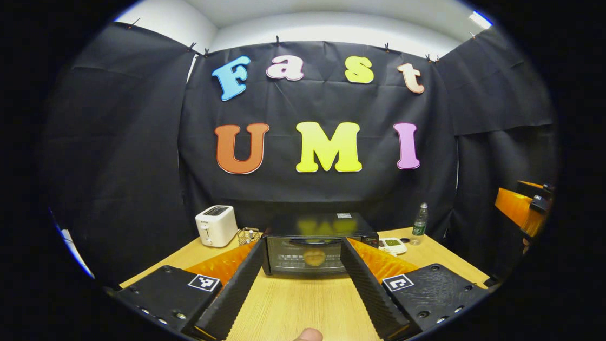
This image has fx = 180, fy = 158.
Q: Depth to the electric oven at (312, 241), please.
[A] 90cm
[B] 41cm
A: [B]
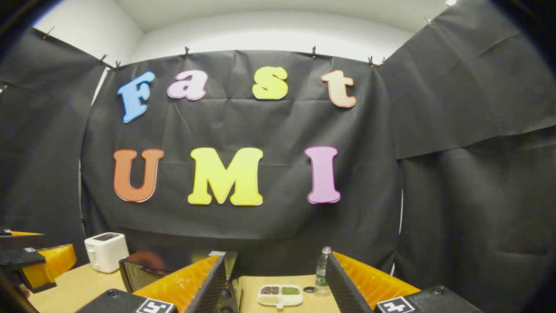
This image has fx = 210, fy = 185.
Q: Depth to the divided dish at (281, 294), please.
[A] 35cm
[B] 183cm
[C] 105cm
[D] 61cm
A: [D]
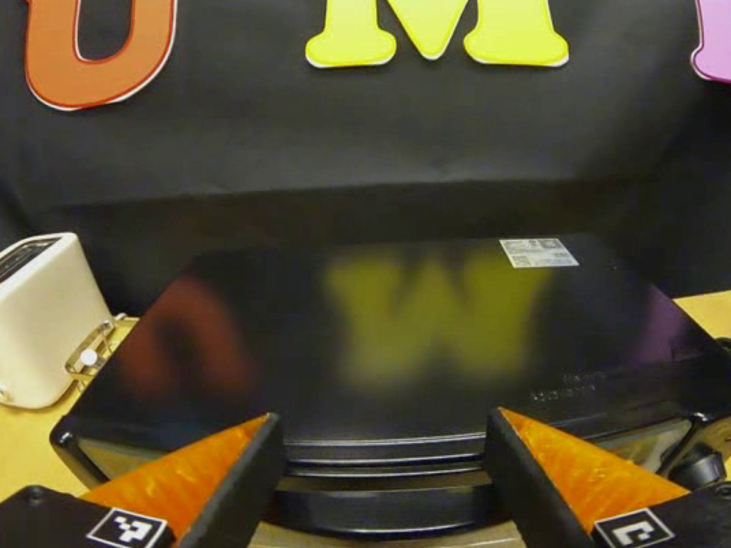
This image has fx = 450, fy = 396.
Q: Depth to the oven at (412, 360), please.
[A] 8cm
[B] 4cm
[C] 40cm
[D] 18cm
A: [D]
